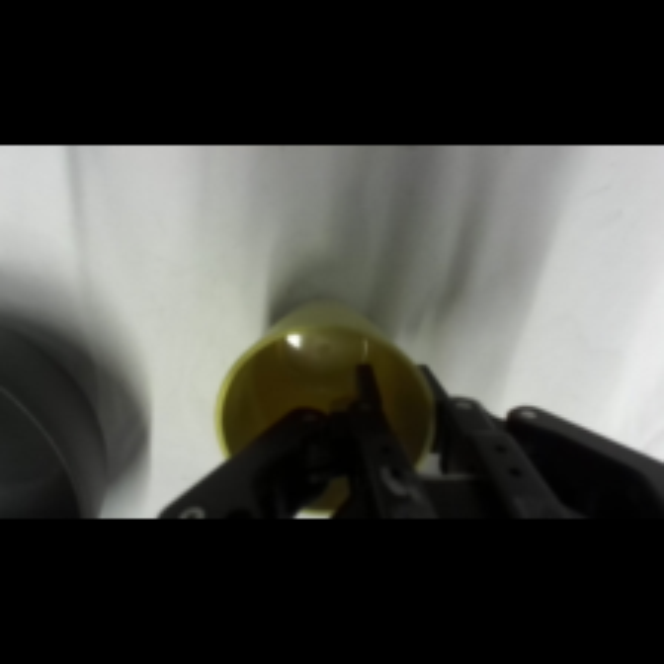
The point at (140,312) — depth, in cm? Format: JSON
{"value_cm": 19.2}
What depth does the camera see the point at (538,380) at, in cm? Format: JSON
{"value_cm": 21.6}
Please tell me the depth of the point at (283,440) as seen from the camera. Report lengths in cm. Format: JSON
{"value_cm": 10.2}
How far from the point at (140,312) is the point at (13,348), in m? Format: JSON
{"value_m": 0.055}
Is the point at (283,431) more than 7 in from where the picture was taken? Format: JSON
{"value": false}
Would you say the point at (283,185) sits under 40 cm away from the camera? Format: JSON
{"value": true}
